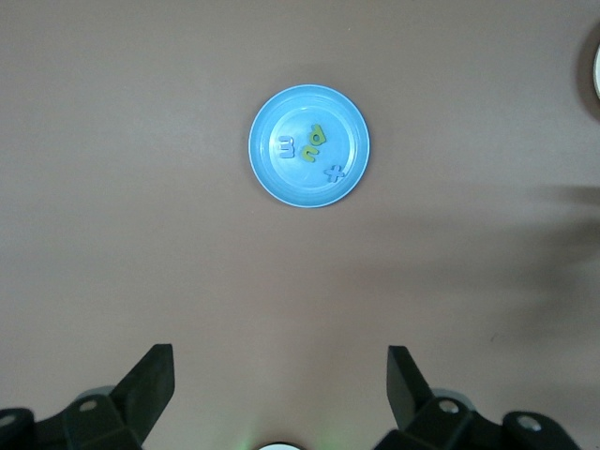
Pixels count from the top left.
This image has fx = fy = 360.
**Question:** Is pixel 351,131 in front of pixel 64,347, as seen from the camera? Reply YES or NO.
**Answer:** YES

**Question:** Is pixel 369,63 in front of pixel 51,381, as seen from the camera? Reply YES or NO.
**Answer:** YES

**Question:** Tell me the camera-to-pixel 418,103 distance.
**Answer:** 60.3 centimeters

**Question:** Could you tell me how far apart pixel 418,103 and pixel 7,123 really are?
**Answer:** 71.3 centimeters

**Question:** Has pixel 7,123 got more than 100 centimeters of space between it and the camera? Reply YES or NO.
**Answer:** NO

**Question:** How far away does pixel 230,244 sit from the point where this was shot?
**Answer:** 65.5 centimeters

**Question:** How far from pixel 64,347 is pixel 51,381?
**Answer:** 8.0 centimeters

